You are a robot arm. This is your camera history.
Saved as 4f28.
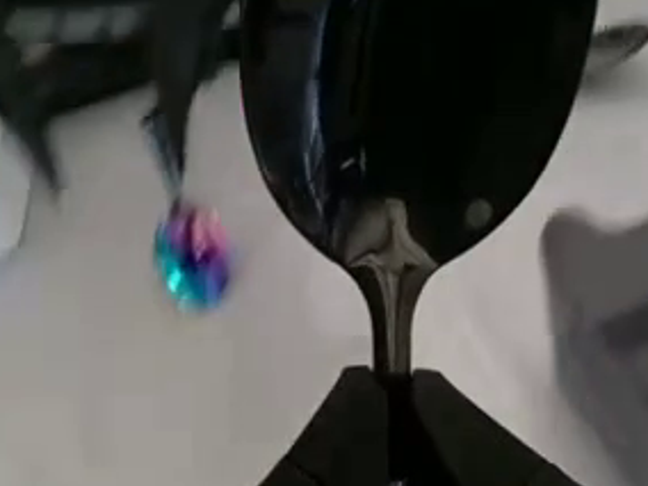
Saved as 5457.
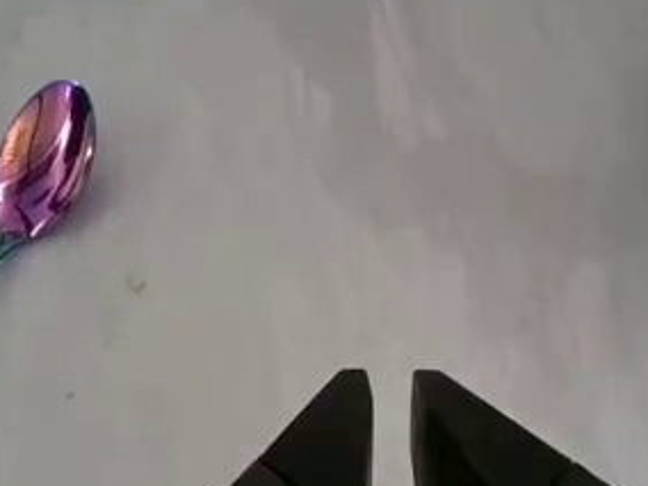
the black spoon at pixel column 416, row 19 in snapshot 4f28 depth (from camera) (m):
0.11
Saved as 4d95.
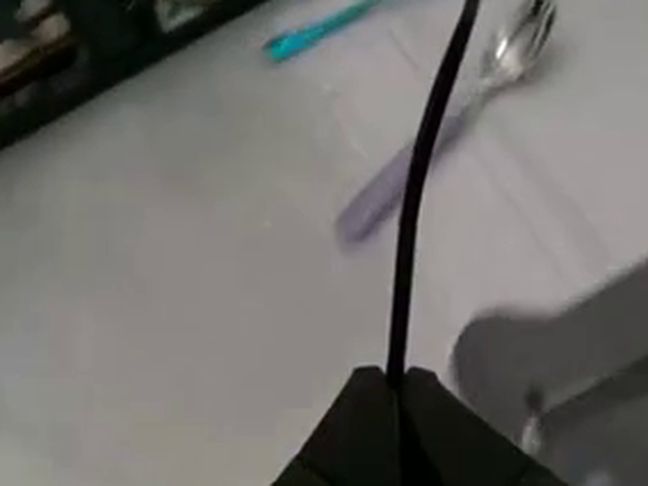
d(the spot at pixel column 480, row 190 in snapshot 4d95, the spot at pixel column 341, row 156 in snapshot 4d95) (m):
0.08
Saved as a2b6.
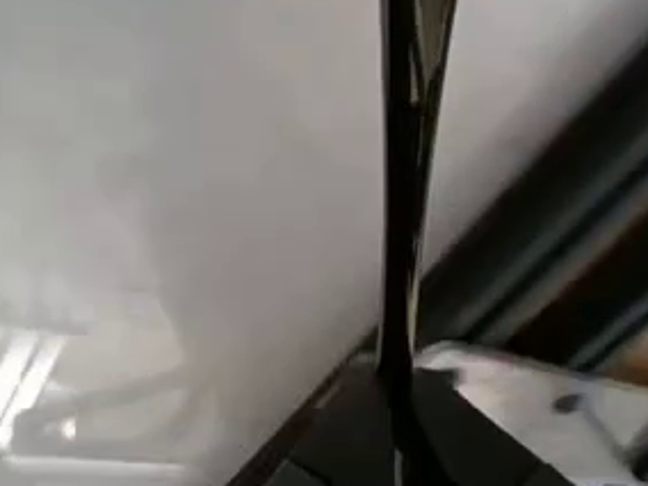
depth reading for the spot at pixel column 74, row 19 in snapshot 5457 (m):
0.38
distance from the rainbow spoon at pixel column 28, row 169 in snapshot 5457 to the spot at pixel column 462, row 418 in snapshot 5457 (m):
0.24
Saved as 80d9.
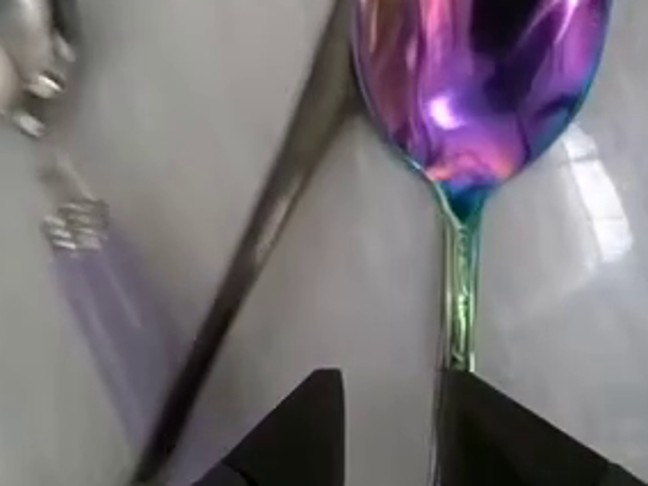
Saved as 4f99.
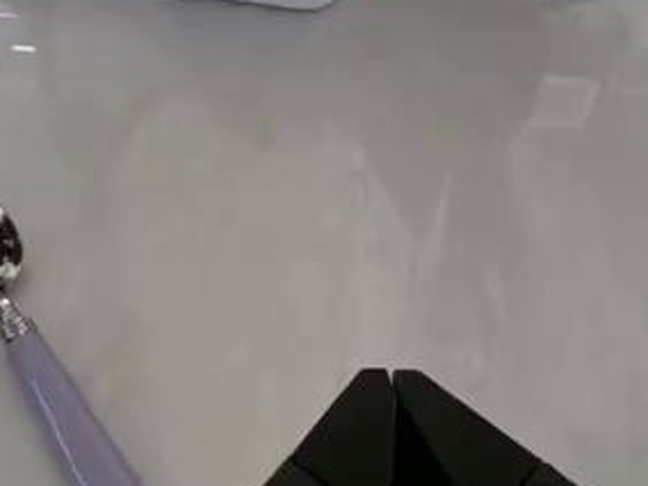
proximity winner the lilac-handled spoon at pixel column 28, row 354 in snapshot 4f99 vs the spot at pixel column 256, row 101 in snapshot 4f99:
lilac-handled spoon at pixel column 28, row 354 in snapshot 4f99
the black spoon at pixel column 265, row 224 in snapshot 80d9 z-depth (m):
0.13
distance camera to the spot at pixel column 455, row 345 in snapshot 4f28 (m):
0.37
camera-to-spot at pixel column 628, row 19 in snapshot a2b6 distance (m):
0.15
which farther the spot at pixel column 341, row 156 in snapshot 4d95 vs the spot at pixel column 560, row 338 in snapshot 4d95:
spot at pixel column 341, row 156 in snapshot 4d95
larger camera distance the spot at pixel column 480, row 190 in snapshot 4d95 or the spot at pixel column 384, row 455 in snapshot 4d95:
spot at pixel column 480, row 190 in snapshot 4d95
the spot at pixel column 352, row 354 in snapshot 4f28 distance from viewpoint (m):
0.38
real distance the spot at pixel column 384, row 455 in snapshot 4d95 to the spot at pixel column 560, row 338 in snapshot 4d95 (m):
0.19
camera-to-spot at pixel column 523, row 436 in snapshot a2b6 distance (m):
0.20
